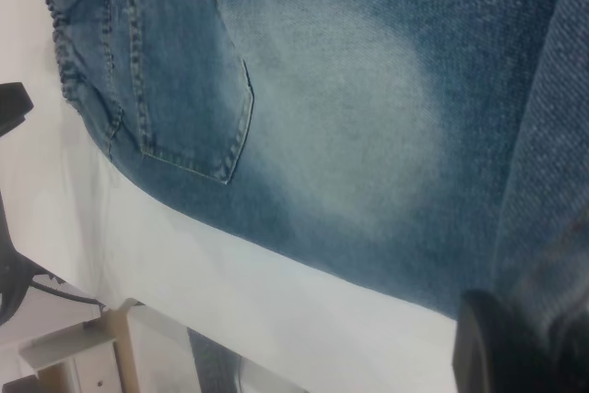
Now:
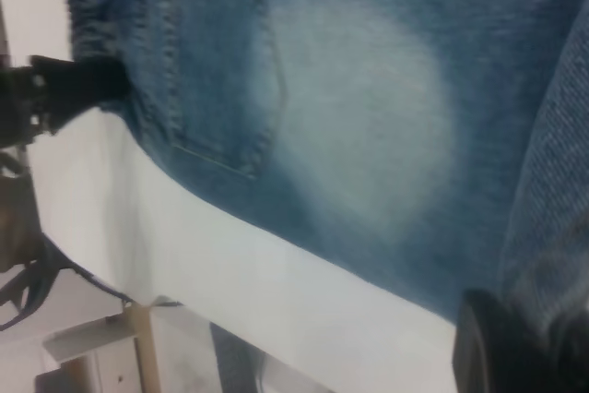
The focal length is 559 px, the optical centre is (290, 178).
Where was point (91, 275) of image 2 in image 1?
[63, 281]
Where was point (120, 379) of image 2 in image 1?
[99, 384]
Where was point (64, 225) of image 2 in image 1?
[31, 232]
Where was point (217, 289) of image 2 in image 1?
[184, 292]
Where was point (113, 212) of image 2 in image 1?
[79, 217]
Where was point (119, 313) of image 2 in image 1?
[97, 317]
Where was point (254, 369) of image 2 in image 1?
[233, 369]
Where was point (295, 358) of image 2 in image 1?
[263, 359]
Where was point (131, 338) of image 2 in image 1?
[110, 342]
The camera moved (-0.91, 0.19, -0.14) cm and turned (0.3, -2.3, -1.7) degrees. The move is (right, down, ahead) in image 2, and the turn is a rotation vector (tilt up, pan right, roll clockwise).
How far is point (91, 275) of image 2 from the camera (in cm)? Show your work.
Same point in image 1: (63, 281)
Lens distortion: small
Without the rotation = (63, 281) rotated by (-0.3, 2.3, 1.7) degrees = (86, 276)
Shift in x = 86 - 91 = -5 px, too small to triangulate
Estimated depth ≈ 67.0 cm
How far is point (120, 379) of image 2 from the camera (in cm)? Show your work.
Same point in image 1: (99, 384)
Lens distortion: small
Without the rotation = (99, 384) rotated by (-0.3, 2.3, 1.7) degrees = (117, 379)
Shift in x = 117 - 120 = -3 px, too small to triangulate
Estimated depth ≈ 312.3 cm
